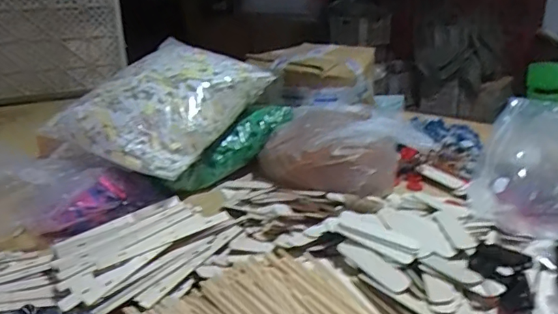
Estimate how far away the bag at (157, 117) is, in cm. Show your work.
Edges: (41, 153), (274, 77)
True size ≈ 45.5 cm
Size in pixels = √((274 - 41)² + (153 - 77)²) = 245 px
Focal length ≈ 480 px
Depth = focal length · true size / size in pixels = 480 · 45.5 / 245 = 89.1 cm
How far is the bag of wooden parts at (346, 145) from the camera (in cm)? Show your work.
Edges: (276, 129), (435, 148)
True size ≈ 31.0 cm
Size in pixels = √((435 - 276)² + (148 - 129)²) = 160 px
Depth = focal length · true size / size in pixels = 480 · 31.0 / 160 = 93.0 cm
